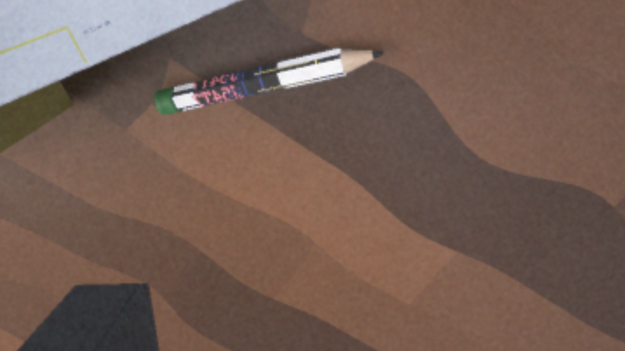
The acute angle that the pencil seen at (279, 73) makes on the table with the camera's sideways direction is 17 degrees.
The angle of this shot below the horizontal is 56 degrees.
